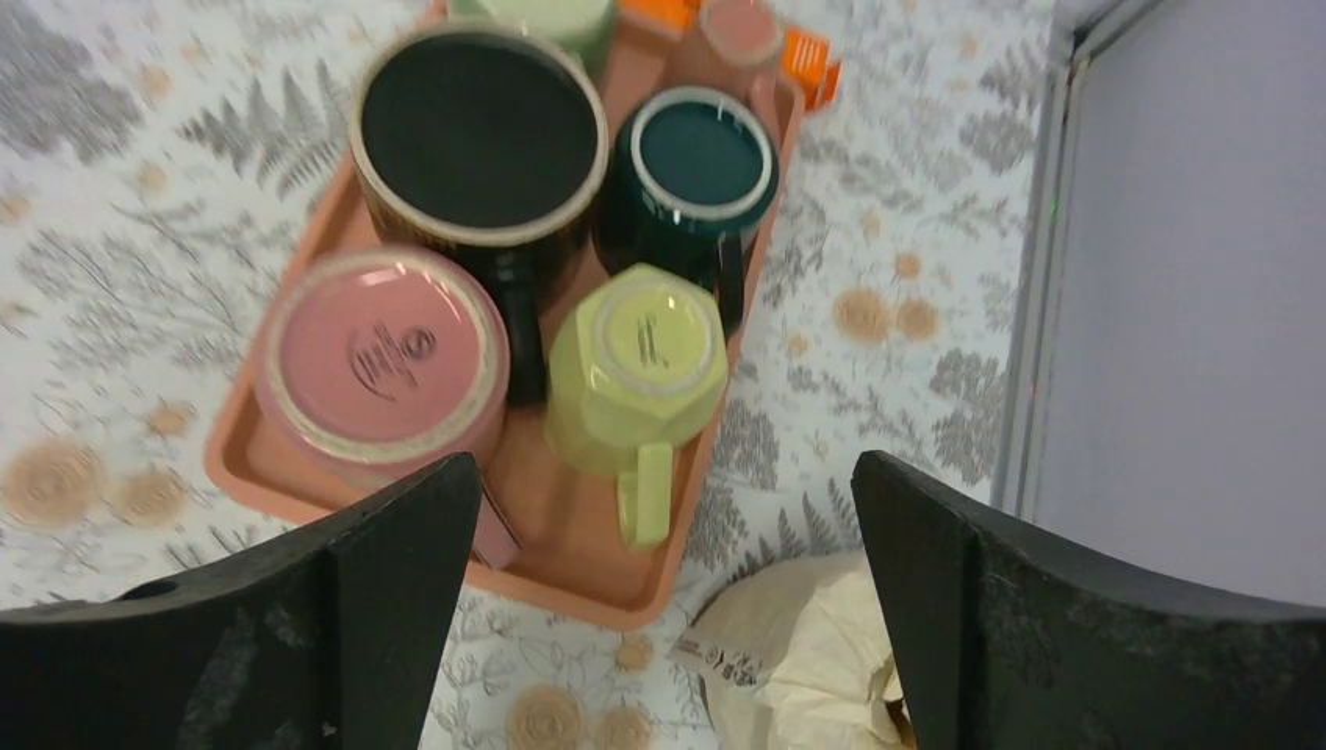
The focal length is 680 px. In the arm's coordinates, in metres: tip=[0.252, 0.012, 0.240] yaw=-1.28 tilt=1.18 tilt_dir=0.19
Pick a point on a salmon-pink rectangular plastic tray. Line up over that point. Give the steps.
Salmon-pink rectangular plastic tray: at (577, 574)
Going straight down, the gripper lands at: (573, 534)
Gap right in the image: about 0.003 m
Gap up in the image: about -0.020 m
Image right, in the arm's axes = (cos(yaw), sin(yaw)) = (cos(-1.28), sin(-1.28)) = (0.287, -0.958)
Image up, in the arm's axes = (-sin(yaw), cos(yaw)) = (0.958, 0.287)
Move = gap right * image right + gap up * image up = 0.003 * (0.287, -0.958) + (-0.020) * (0.958, 0.287) = (-0.018, -0.009) m
Goal = tip + move = (0.252, 0.012) + (-0.018, -0.009) = (0.234, 0.003) m
Length of the move = sqrt((-0.018)^2 + (-0.009)^2) = 0.02012 m
Lined up before the move (within 0.02 m)? 0.02012 >= 0.02, so no
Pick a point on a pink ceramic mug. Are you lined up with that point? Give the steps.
Pink ceramic mug: at (383, 358)
Going straight down, the gripper lands at: (573, 534)
Gap right in the image: about -0.079 m
Gap up in the image: about 0.051 m
Image right, in the arm's axes = (cos(yaw), sin(yaw)) = (cos(-1.28), sin(-1.28)) = (0.287, -0.958)
Image up, in the arm's axes = (-sin(yaw), cos(yaw)) = (0.958, 0.287)
Move = gap right * image right + gap up * image up = -0.079 * (0.287, -0.958) + 0.051 * (0.958, 0.287) = (0.026, 0.090) m
Goal = tip + move = (0.252, 0.012) + (0.026, 0.090) = (0.278, 0.102) m
Length of the move = sqrt(0.026^2 + 0.090^2) = 0.094 m
Lined up (within 0.02 m)? 0.094 >= 0.02, so no
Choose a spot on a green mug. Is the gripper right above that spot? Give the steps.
Green mug: at (688, 194)
Going straight down, the gripper lands at: (573, 534)
Gap right in the image: about 0.039 m
Gap up in the image: about 0.149 m
Image right, in the arm's axes = (cos(yaw), sin(yaw)) = (cos(-1.28), sin(-1.28)) = (0.287, -0.958)
Image up, in the arm's axes = (-sin(yaw), cos(yaw)) = (0.958, 0.287)
Move = gap right * image right + gap up * image up = 0.039 * (0.287, -0.958) + 0.149 * (0.958, 0.287) = (0.154, 0.005) m
Goal = tip + move = (0.252, 0.012) + (0.154, 0.005) = (0.406, 0.017) m
Length of the move = sqrt(0.154^2 + 0.005^2) = 0.154 m
Lined up (within 0.02 m)? 0.154 >= 0.02, so no
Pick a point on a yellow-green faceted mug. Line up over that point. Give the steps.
Yellow-green faceted mug: at (637, 358)
Going straight down, the gripper lands at: (573, 534)
Gap right in the image: about 0.012 m
Gap up in the image: about 0.058 m
Image right, in the arm's axes = (cos(yaw), sin(yaw)) = (cos(-1.28), sin(-1.28)) = (0.287, -0.958)
Image up, in the arm's axes = (-sin(yaw), cos(yaw)) = (0.958, 0.287)
Move = gap right * image right + gap up * image up = 0.012 * (0.287, -0.958) + 0.058 * (0.958, 0.287) = (0.059, 0.005) m
Goal = tip + move = (0.252, 0.012) + (0.059, 0.005) = (0.311, 0.017) m
Length of the move = sqrt(0.059^2 + 0.005^2) = 0.059 m
Lined up before the move (within 0.02 m)? 0.059 >= 0.02, so no
